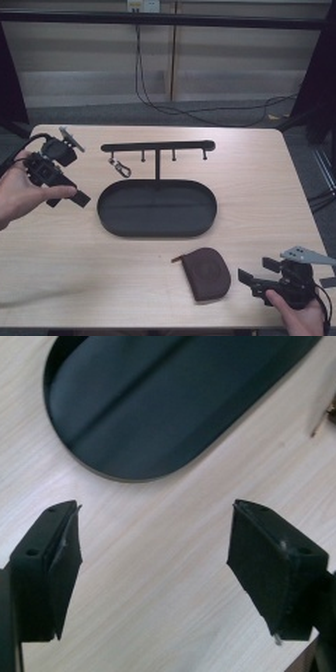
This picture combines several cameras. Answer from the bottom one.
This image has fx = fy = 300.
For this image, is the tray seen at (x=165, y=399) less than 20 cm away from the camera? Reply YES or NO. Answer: NO
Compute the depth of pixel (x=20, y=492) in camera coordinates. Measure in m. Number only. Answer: 0.250
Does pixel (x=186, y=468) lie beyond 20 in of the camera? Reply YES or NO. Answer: NO
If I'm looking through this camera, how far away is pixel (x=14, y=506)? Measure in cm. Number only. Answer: 24.8
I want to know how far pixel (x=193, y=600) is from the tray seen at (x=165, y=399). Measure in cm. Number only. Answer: 18.3
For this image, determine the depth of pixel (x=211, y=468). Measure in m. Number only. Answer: 0.286
